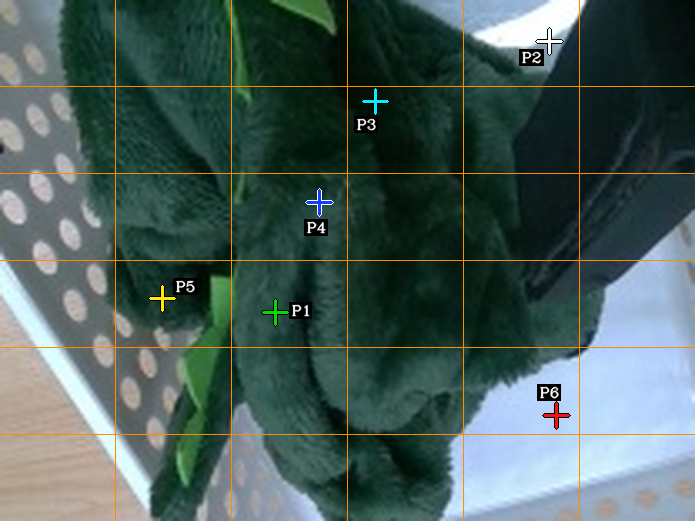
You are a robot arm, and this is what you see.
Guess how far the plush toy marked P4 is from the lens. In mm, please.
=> It's about 121 millimetres away.
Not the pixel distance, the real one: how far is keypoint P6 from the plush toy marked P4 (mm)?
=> Looks like 168 millimetres.
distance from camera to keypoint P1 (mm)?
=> About 130 millimetres.
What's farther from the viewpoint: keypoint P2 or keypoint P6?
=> That's keypoint P6.
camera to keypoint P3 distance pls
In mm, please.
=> Its depth is about 135 millimetres.
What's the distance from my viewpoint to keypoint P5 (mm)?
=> Depth: 187 millimetres.
